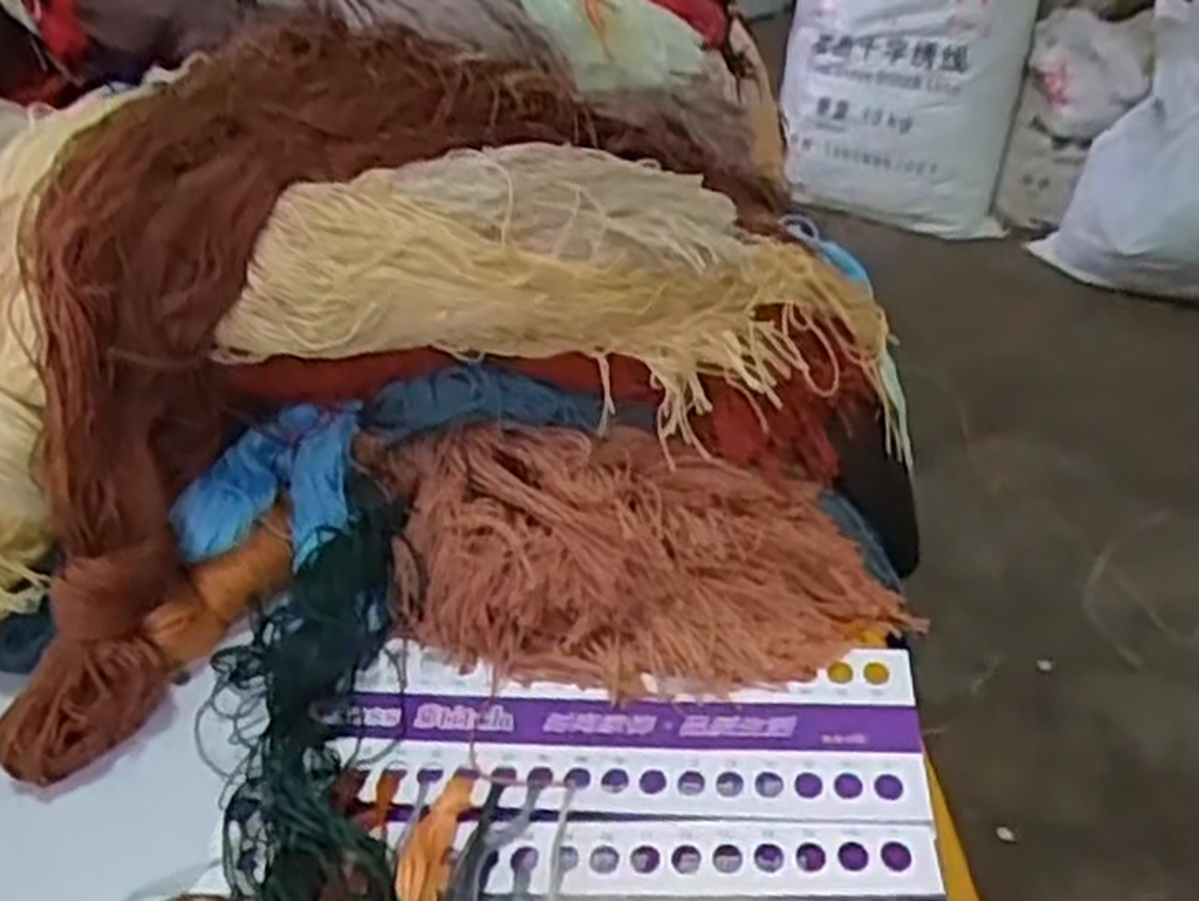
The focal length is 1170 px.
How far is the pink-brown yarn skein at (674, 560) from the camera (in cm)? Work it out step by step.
Edges: (397, 600), (924, 624)
True size ≈ 20.8 cm
Size in the image = sqrt((924 - 397)^2 + (624 - 600)^2) = 528 px
Distance from the camera = focal length * true size / size in the image = 1170 * 20.8 / 528 = 46.1 cm
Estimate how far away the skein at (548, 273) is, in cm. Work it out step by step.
Edges: (259, 235), (887, 336)
True size ≈ 25.2 cm
Size in the image = sqrt((887 - 259)^2 + (336 - 235)^2) = 636 px
Distance from the camera = focal length * true size / size in the image = 1170 * 25.2 / 636 = 46.4 cm
